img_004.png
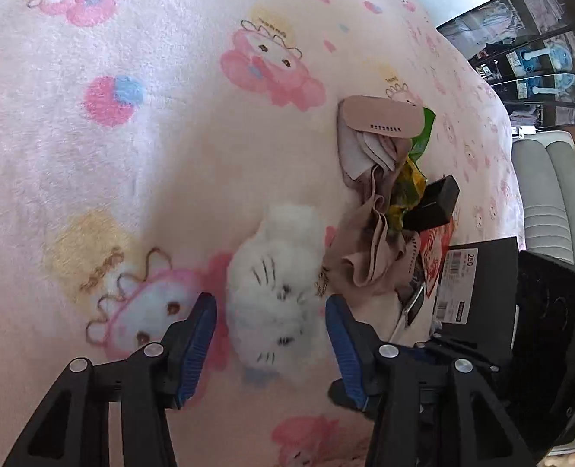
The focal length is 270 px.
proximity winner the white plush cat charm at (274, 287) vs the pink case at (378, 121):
the white plush cat charm
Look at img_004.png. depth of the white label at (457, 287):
0.270 meters
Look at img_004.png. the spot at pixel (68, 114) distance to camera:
0.080 meters
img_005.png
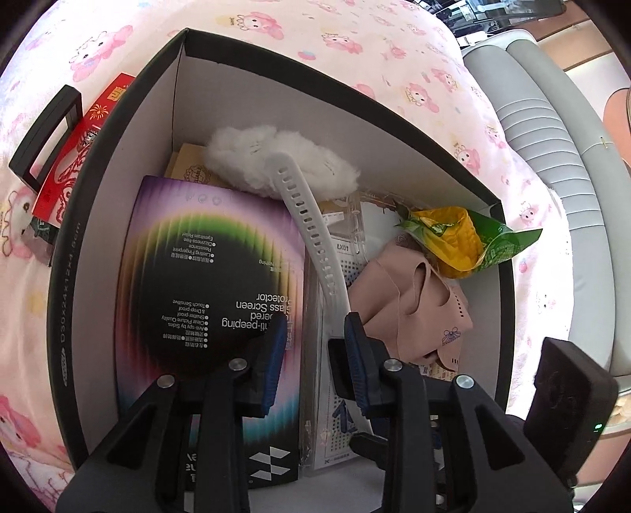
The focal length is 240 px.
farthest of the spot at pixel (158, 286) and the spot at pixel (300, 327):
the spot at pixel (300, 327)
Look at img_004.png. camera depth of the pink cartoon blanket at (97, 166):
0.090 meters
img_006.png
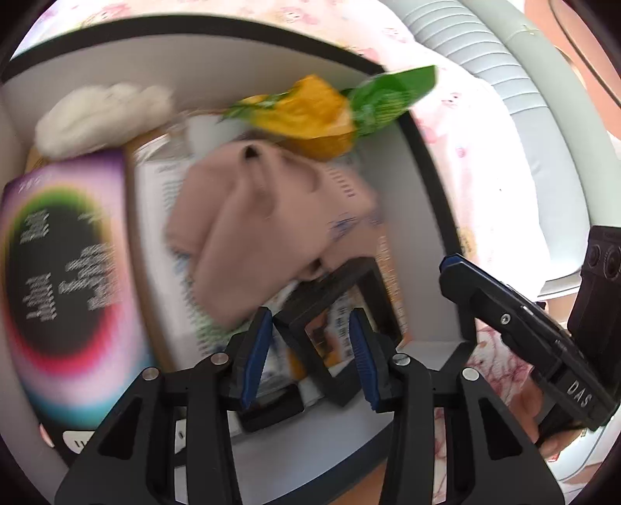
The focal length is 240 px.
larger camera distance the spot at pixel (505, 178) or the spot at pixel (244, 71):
the spot at pixel (505, 178)
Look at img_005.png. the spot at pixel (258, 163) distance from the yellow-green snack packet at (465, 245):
0.179 meters
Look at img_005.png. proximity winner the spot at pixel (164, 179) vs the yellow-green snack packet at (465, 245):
the spot at pixel (164, 179)
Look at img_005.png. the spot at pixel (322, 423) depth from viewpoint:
0.154 meters
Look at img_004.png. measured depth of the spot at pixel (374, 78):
0.239 meters
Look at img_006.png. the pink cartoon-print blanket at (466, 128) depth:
0.287 meters
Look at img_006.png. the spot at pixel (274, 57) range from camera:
0.105 meters
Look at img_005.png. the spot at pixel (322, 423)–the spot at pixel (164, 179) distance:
0.207 meters
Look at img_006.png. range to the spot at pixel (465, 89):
0.299 meters
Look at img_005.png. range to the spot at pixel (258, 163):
0.146 meters
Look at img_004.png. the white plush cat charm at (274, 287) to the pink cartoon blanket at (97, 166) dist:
0.103 meters
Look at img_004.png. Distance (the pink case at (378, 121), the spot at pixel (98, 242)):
0.198 meters
